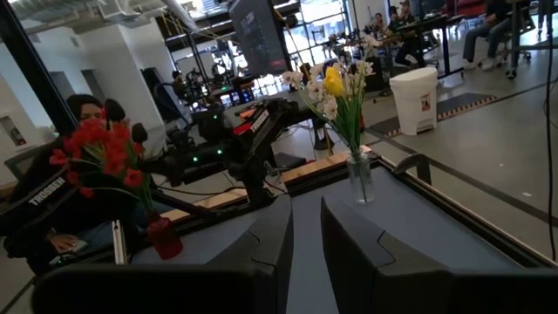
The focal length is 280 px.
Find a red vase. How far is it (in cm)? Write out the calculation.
Pixel: (163, 236)
Endpoints: (151, 215), (174, 255)
Size in the image = sqrt((174 - 151)**2 + (255 - 215)**2) = 46 px
Actual size ~ 11.7 cm
Distance from the camera = focal length * actual size / size in the image = 280 * 11.7 / 46 = 71.2 cm
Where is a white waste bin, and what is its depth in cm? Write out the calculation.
Pixel: (413, 84)
Endpoints: (412, 71), (425, 128)
Size in the image = sqrt((425 - 412)**2 + (128 - 71)**2) = 58 px
Actual size ~ 61.6 cm
Distance from the camera = focal length * actual size / size in the image = 280 * 61.6 / 58 = 297.4 cm
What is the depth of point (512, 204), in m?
1.74
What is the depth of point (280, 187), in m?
0.82
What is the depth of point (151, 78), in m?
5.27
